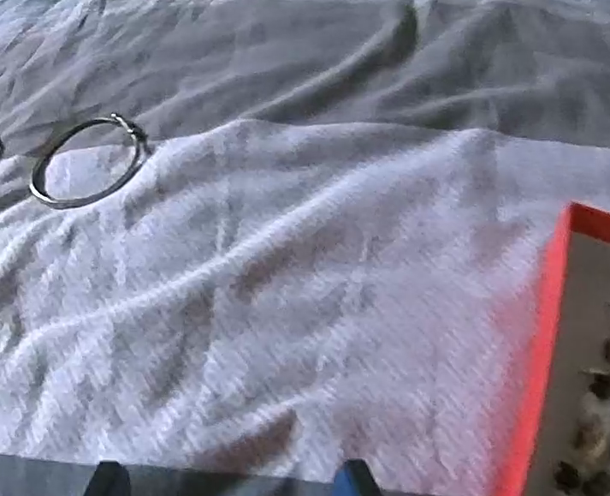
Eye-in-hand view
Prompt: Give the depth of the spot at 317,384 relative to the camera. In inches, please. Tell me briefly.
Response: From the viewpoint of this photo, the spot at 317,384 is 7.6 inches away.

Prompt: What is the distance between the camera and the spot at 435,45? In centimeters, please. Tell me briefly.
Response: The camera sees the spot at 435,45 at a depth of 31.6 centimeters.

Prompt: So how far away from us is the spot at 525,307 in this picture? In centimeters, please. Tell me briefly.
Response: The camera sees the spot at 525,307 at a depth of 20.9 centimeters.

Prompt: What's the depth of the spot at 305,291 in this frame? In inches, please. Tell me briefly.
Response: The estimated depth of the spot at 305,291 from the camera is 8.5 inches.

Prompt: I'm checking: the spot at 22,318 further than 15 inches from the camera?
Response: nope

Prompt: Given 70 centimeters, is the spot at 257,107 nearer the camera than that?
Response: yep

